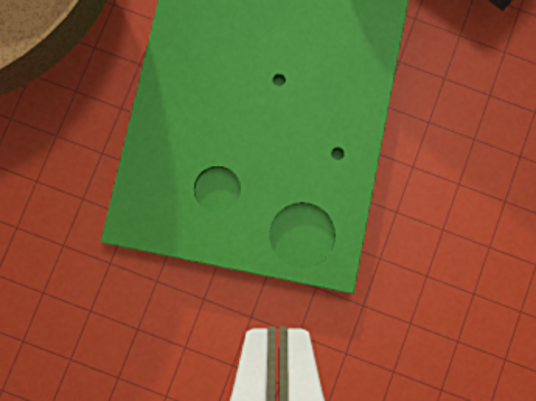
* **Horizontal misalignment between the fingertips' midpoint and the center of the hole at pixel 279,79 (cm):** 10
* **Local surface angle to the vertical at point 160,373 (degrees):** 90
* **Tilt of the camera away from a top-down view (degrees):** 8
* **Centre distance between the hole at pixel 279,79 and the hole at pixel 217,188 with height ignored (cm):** 6
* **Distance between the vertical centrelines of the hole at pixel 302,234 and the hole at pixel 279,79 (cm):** 7
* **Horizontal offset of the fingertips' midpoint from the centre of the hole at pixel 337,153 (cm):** 8
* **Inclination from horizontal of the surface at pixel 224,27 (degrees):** 0
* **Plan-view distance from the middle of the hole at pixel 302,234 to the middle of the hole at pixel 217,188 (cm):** 4
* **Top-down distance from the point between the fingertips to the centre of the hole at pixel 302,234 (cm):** 4
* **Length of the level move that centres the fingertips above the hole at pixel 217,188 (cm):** 6
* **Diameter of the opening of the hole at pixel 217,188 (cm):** 2
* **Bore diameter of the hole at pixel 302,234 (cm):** 3
